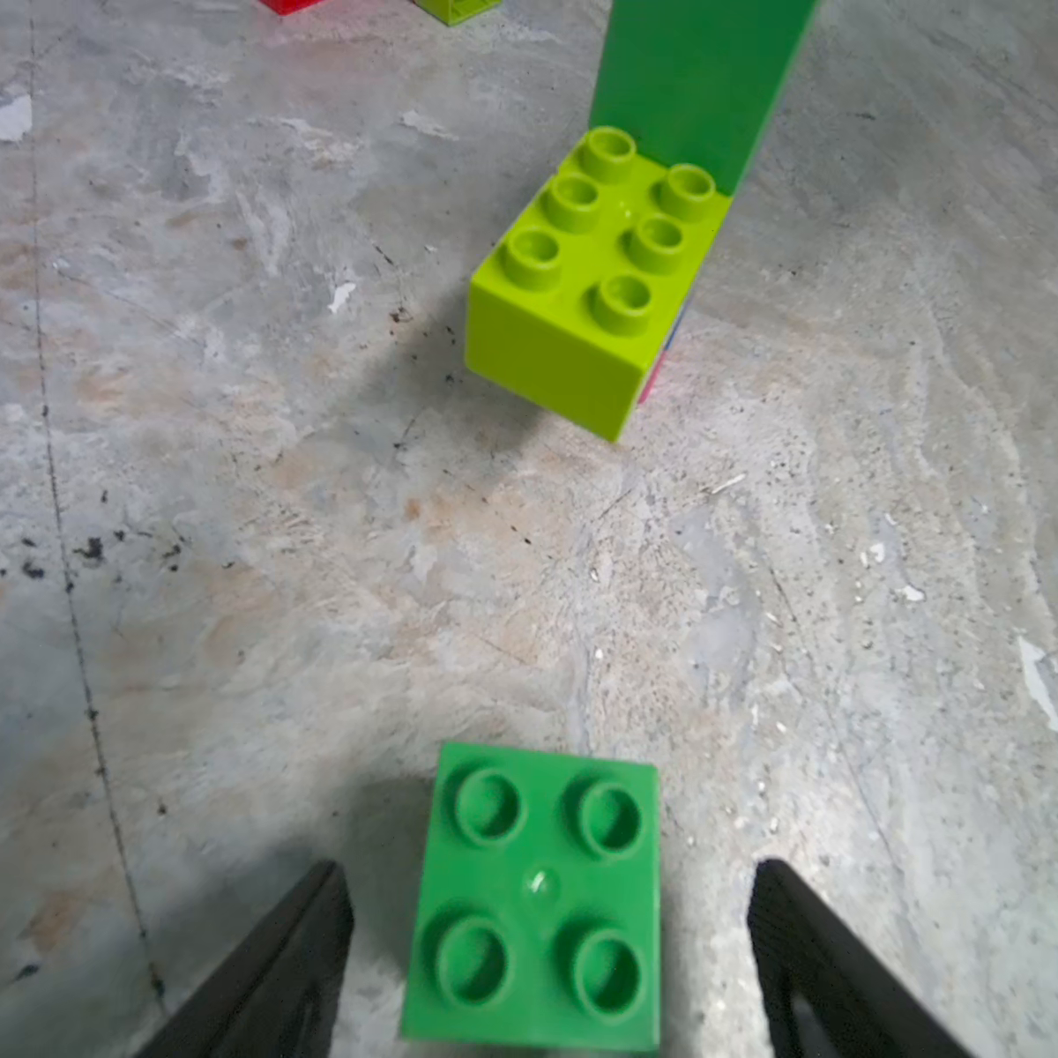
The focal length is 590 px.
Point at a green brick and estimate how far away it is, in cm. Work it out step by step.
Pixel: (534, 964)
Edge pixels: (420, 890), (659, 905)
Apparent size = sqrt((659 - 420)**2 + (905 - 890)**2) = 239 px
True size ~ 3.0 cm
Distance from the camera = focal length * true size / apparent size = 590 * 3.0 / 239 = 7.4 cm
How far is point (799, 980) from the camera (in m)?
0.076
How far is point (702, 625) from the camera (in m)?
0.138
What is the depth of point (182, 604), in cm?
12.2
